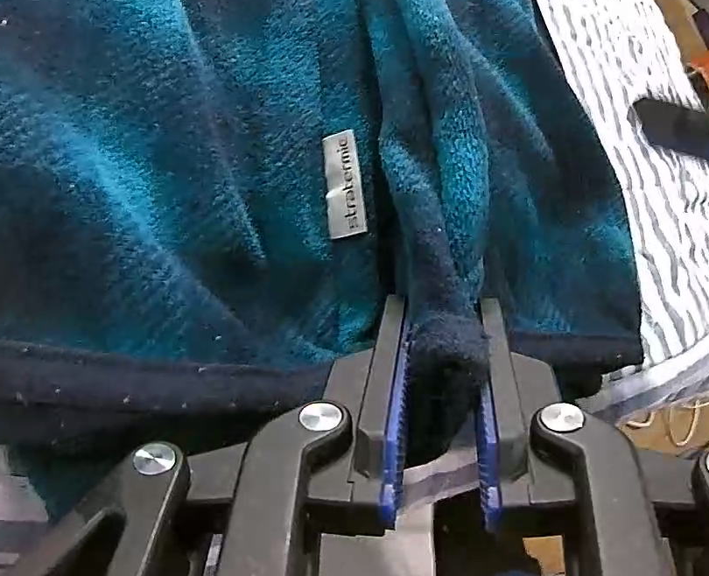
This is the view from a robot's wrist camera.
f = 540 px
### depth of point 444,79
Approximately 0.149m.

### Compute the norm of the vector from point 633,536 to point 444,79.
That's roughly 0.133m.

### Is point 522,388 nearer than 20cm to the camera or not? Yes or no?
Yes

